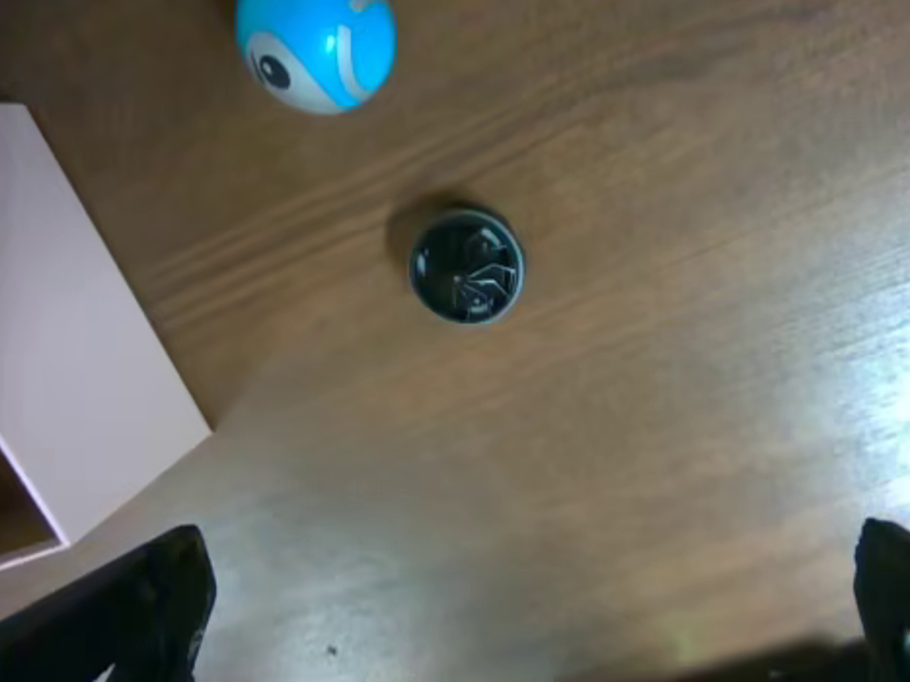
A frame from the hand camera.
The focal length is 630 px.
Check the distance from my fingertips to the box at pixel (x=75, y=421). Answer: Around 0.254 m to the box at pixel (x=75, y=421).
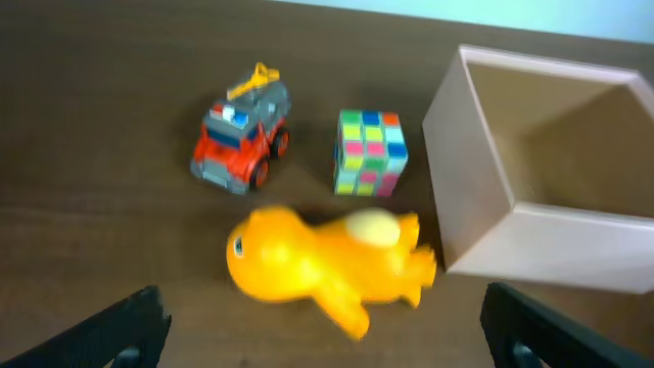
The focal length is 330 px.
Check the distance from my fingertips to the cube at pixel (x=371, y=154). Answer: Around 0.198 m to the cube at pixel (x=371, y=154).
